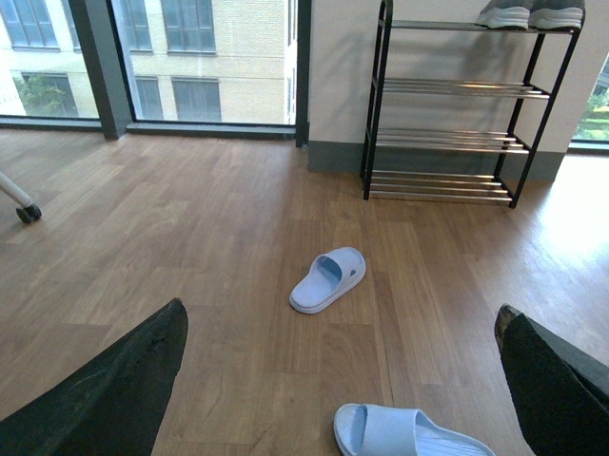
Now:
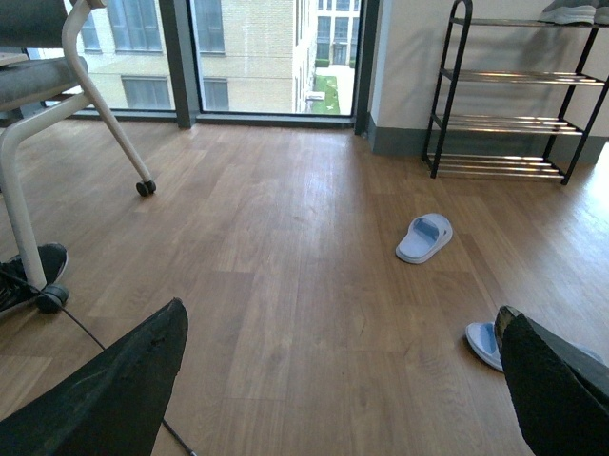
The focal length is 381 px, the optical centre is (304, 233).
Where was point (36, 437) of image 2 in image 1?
on the gripper
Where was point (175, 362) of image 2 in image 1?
on the gripper
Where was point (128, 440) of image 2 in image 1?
on the gripper
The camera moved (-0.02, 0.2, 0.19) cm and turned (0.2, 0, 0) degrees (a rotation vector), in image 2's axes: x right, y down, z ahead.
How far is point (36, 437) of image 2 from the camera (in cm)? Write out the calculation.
In image 1: it moves with the camera, so can't triangulate
Estimated depth ≈ 5.7 cm
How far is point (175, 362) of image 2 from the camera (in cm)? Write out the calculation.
In image 1: it moves with the camera, so can't triangulate
Estimated depth ≈ 9.1 cm
